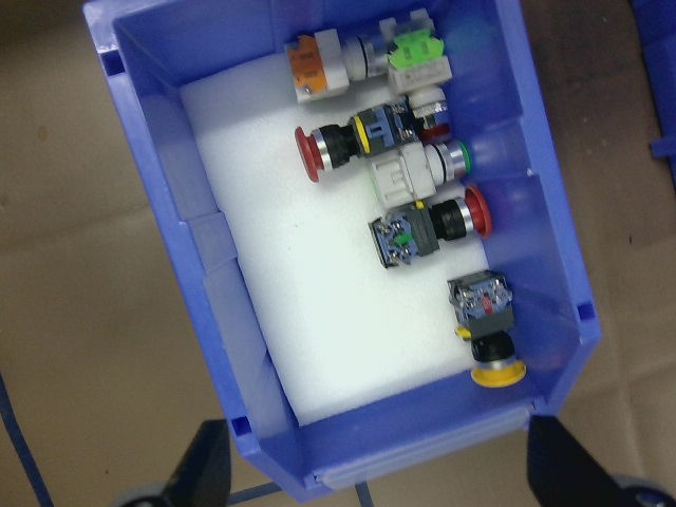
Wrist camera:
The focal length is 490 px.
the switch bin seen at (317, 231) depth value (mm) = 362
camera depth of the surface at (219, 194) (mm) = 353
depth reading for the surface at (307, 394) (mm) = 382
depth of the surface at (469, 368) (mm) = 383
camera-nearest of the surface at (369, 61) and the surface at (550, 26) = surface at (369, 61)
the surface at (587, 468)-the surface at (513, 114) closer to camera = surface at (587, 468)
